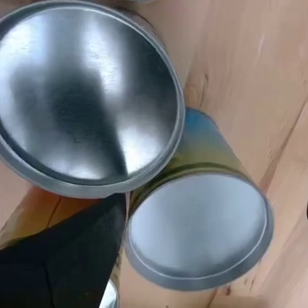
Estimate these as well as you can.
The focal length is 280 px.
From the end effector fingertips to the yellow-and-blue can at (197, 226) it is 1.4 centimetres.
